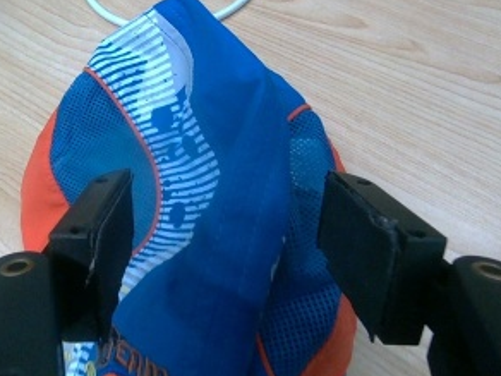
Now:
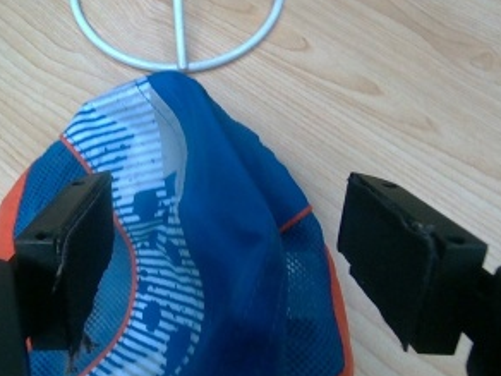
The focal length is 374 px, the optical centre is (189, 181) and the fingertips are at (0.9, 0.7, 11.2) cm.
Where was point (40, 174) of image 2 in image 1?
[69, 101]
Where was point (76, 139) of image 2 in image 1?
[98, 67]
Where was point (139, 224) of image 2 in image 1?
[158, 135]
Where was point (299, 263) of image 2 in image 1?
[304, 147]
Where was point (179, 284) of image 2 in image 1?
[198, 178]
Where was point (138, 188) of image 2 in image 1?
[154, 105]
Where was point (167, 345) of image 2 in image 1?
[193, 231]
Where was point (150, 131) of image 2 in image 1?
[160, 54]
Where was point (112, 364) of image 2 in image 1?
[145, 256]
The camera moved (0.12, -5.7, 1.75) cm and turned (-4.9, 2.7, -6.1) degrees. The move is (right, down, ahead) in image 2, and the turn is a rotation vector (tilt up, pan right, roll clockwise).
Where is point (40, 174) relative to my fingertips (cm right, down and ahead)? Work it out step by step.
Same point in image 1: (69, 101)
Lens distortion: small
Without the rotation = (69, 101) rotated by (4.9, -2.7, 6.1) degrees = (57, 51)
Shift in y = 51 - 174 = -123 px
Pixels from centre = 51 - 181 = -130 px
Depth = (focal length * move down - pixels from centre * move ahead) / shift = (374 * (-5.7) - (-130) * 1.75) / (-123) = (-2131.8 - (-227.5)) / (-123) = -1904.3 / (-123) = 15.5 cm
Right of the camera = (x - centre x) * depth / focal length = (40 - 189) * 15.5 / 374 = -6.2 cm
Down from the camera = (y - centre y) * depth / focal length = (174 - 181) * 15.5 / 374 = -0.3 cm
Offset = (right, down, depth) - fingertips = (-6.2, -0.3, 15.5) - (0.9, 0.7, 11.2) = (-7.1, -1.0, 4.3) cm
Between the fingers? no
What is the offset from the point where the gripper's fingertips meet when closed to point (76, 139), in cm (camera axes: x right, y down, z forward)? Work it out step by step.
Same point in image 1: (98, 67)
Lens distortion: small
Without the rotation = (98, 67) rotated by (4.9, -2.7, 6.1) degrees = (91, 19)
Shift in y = 19 - 139 = -120 px
Pixels from centre = 19 - 181 = -162 px
Depth = (focal length * move down - pixels from centre * move ahead) / shift = (374 * (-5.7) - (-162) * 1.75) / (-120) = (-2131.8 - (-283.5)) / (-120) = -1848.3 / (-120) = 15.4 cm
Right of the camera = (x - centre x) * depth / focal length = (76 - 189) * 15.4 / 374 = -4.7 cm
Down from the camera = (y - centre y) * depth / focal length = (139 - 181) * 15.4 / 374 = -1.7 cm
Offset = (right, down, depth) - fingertips = (-4.7, -1.7, 15.4) - (0.9, 0.7, 11.2) = (-5.6, -2.4, 4.2) cm
Between the fingers? no
